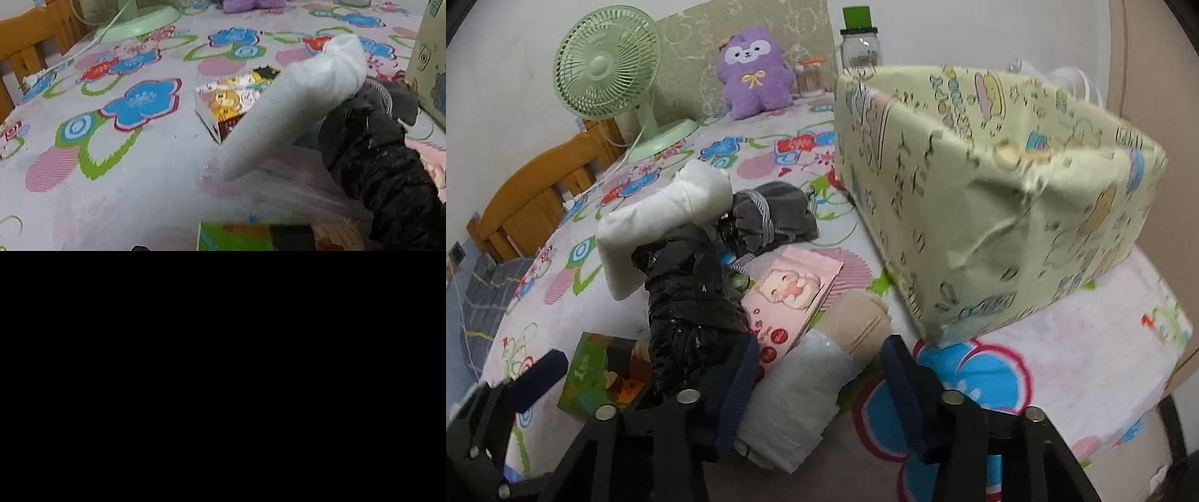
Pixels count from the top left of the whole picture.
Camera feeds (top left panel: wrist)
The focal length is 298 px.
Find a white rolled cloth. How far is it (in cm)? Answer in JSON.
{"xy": [296, 103], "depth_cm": 11.5}
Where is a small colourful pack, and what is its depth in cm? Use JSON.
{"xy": [229, 108], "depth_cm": 19.5}
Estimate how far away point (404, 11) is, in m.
0.498
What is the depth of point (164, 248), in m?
0.146
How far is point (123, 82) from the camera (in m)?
0.301
